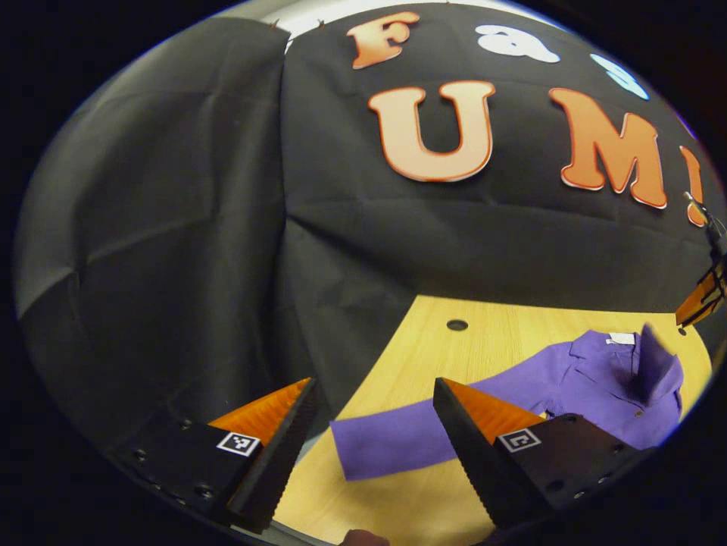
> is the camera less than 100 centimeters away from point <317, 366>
yep
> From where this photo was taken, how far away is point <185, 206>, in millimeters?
Looks like 453 millimeters.
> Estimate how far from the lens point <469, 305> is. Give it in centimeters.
I'd estimate 65.5 centimeters.
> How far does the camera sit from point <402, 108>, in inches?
Roughly 20.1 inches.
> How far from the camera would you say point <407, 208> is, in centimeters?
It's 65.7 centimeters away.
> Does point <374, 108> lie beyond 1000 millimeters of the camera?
nope
